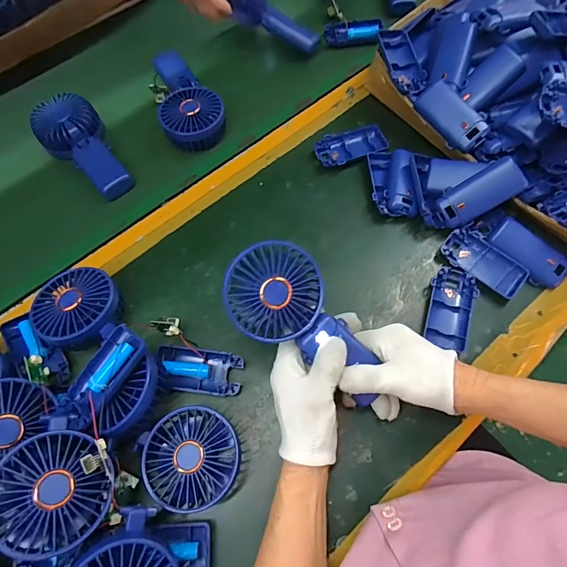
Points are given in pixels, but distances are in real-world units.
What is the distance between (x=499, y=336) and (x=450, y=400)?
0.145 metres

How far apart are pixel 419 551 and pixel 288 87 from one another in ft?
2.053

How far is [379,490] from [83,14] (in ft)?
2.736

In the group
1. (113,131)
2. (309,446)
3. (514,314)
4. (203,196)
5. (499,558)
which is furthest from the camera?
(113,131)

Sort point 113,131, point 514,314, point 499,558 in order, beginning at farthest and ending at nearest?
1. point 113,131
2. point 514,314
3. point 499,558

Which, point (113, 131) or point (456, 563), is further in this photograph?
point (113, 131)

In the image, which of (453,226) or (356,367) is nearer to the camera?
(356,367)

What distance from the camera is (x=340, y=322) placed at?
0.372 metres

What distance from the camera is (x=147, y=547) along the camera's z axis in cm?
30.8

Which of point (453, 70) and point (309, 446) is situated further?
point (453, 70)

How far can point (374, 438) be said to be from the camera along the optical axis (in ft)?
1.288

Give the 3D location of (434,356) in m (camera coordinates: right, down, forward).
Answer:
(0.135, 0.065, 0.352)

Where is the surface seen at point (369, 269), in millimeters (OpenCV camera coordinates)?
(103, -16, 475)

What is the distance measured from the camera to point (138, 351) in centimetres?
36.0

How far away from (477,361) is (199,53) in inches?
24.60

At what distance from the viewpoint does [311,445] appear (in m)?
0.329

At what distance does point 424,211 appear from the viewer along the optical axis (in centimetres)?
47.1

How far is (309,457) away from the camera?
329mm

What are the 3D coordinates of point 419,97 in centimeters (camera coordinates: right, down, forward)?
(17.2, -23.4, 49.6)

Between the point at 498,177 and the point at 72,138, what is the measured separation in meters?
0.533

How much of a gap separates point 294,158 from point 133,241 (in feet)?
0.772

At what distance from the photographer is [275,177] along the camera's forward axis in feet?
1.703

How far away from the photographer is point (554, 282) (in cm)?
44.5
